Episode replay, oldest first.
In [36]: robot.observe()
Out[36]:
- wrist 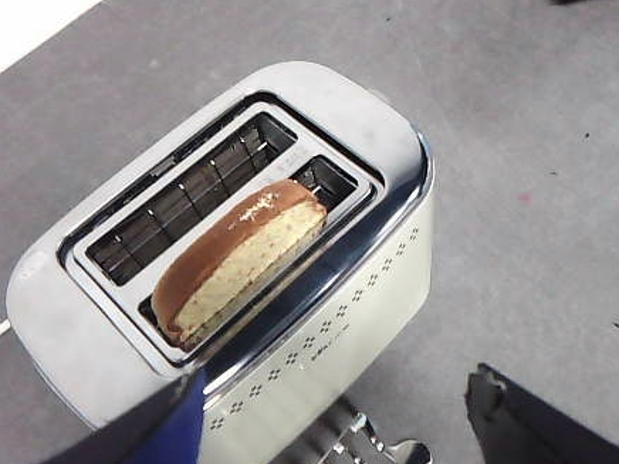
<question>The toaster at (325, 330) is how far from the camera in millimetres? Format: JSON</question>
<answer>{"estimate_mm": 375}</answer>
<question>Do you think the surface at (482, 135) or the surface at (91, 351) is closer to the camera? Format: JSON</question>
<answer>{"estimate": "surface at (91, 351)"}</answer>
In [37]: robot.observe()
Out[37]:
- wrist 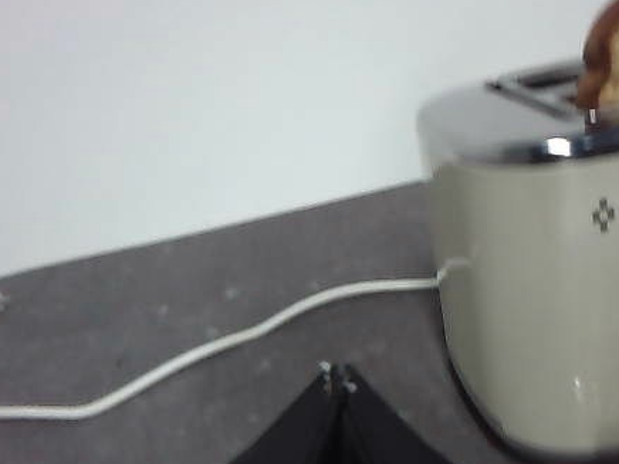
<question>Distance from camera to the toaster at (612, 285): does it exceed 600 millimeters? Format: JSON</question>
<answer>{"estimate": false}</answer>
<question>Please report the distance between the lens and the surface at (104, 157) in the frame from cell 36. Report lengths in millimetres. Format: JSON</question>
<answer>{"estimate_mm": 655}</answer>
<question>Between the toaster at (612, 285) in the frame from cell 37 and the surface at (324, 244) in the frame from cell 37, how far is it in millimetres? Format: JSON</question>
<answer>{"estimate_mm": 422}</answer>
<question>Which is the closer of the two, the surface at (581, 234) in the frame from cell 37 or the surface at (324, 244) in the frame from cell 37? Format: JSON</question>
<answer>{"estimate": "surface at (581, 234) in the frame from cell 37"}</answer>
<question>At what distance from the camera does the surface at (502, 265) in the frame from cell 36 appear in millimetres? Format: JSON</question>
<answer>{"estimate_mm": 531}</answer>
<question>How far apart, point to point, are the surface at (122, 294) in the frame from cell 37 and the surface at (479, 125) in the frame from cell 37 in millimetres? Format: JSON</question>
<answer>{"estimate_mm": 463}</answer>
